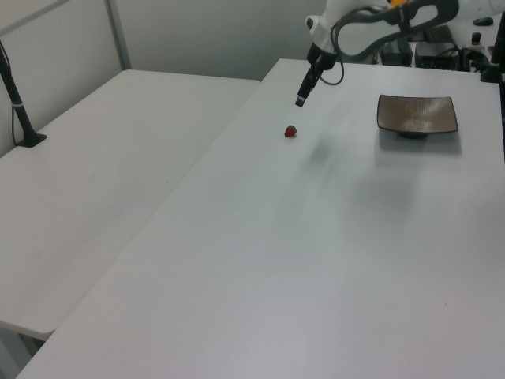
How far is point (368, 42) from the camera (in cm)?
101.3
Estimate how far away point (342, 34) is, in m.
1.03
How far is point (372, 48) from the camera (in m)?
1.02
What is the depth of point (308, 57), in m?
1.22
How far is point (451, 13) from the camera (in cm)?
92.1
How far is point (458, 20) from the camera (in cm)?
94.3
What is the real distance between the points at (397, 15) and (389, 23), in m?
0.02
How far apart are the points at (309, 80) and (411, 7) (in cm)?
32.7
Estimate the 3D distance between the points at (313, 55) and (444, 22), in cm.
34.7
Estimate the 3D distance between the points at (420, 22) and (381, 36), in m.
0.08
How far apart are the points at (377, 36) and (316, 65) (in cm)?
23.5
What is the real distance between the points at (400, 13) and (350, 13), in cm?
16.3
